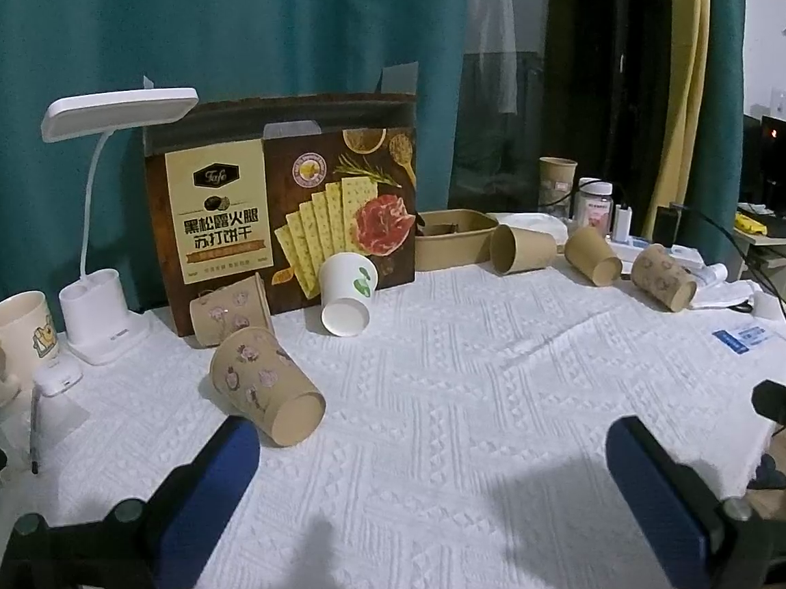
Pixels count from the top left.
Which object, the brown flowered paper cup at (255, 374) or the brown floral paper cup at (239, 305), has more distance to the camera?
brown floral paper cup
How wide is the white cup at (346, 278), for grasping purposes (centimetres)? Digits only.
5.7
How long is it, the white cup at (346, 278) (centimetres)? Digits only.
10.3
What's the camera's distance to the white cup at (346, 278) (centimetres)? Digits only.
47.1
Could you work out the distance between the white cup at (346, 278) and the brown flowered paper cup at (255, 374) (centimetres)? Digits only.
18.8
